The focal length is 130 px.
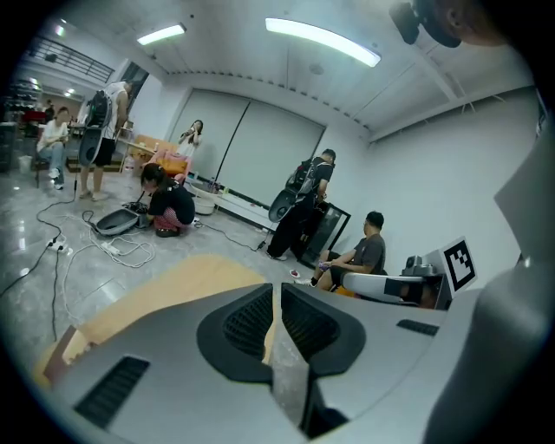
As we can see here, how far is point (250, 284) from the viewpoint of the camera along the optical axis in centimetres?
63.8

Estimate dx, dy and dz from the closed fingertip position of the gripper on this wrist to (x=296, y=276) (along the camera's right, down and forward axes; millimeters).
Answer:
(257, 752, 1616)

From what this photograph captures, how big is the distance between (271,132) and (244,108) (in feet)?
3.10

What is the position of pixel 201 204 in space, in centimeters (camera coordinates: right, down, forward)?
(-132.7, -25.0, 212.2)

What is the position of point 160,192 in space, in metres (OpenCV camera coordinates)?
(-1.091, -0.239, 0.987)

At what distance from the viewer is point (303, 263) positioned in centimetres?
219.6

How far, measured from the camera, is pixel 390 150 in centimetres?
182.9

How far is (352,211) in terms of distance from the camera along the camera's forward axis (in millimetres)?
2555

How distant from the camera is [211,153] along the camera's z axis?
109.14 inches

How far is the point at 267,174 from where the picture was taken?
2.87 m

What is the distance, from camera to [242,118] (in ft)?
8.51

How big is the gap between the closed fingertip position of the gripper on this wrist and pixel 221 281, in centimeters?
58.3

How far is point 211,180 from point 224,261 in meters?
2.18

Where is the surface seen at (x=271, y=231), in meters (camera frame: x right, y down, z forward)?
(-0.117, 0.286, 2.924)

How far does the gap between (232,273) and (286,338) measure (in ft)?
2.51

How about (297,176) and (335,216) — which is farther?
(335,216)

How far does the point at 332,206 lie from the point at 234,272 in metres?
1.79

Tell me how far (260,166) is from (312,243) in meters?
1.99

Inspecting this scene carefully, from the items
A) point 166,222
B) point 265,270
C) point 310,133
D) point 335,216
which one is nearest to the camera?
point 166,222

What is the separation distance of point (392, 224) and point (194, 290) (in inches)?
82.78

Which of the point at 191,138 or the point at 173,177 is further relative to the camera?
the point at 191,138

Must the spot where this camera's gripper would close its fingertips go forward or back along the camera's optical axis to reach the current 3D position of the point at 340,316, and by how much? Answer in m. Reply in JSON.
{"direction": "back", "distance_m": 0.051}

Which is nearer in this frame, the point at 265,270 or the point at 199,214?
the point at 265,270

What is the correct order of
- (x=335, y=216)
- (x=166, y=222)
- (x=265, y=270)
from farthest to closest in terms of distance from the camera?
(x=335, y=216)
(x=265, y=270)
(x=166, y=222)

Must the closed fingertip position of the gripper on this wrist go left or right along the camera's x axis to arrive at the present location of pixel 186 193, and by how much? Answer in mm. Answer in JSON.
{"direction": "left", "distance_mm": 979}

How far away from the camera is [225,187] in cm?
286.2

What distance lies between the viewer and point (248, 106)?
99.37 inches
